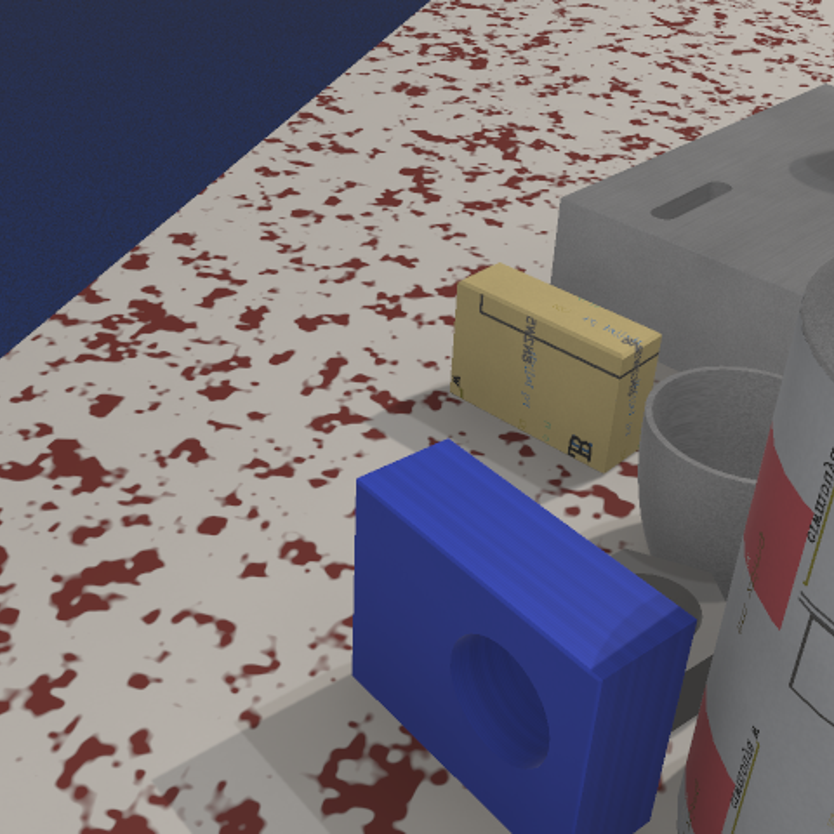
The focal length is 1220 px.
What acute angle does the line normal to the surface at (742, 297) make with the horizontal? roughly 0 deg
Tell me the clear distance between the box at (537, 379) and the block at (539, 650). roughly 7 centimetres
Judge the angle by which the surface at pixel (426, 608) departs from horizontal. roughly 90 deg
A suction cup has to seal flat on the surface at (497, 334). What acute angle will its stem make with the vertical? roughly 90 deg
